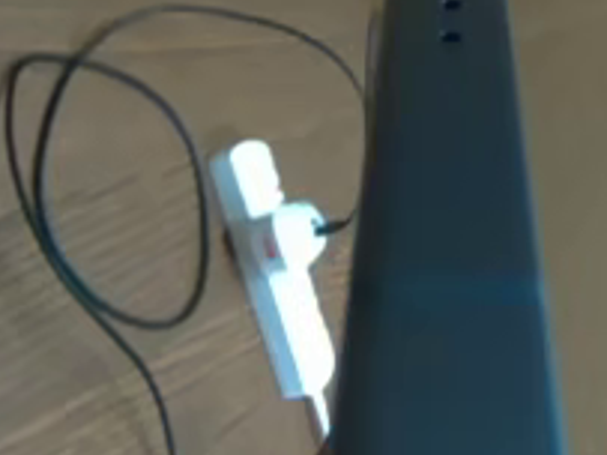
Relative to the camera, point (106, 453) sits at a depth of 0.634 meters.
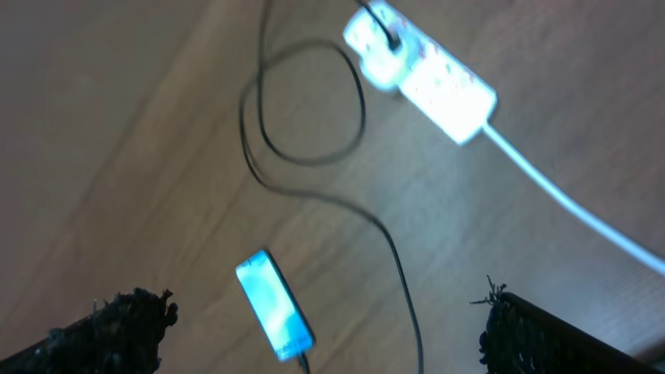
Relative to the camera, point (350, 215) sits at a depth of 0.469 meters.
